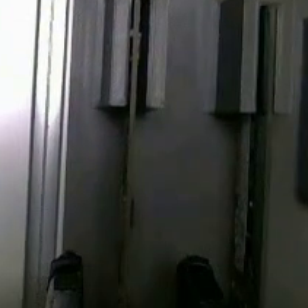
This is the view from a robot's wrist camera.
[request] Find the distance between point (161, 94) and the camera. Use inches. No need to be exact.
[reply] 6 inches
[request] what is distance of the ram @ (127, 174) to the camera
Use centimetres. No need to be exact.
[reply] 17 centimetres
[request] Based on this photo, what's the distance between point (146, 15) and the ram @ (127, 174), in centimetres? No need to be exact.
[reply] 5 centimetres
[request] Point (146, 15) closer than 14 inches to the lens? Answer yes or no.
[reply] Yes
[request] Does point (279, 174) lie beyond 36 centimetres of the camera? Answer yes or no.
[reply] No
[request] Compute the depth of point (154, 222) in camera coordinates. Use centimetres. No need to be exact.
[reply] 18 centimetres
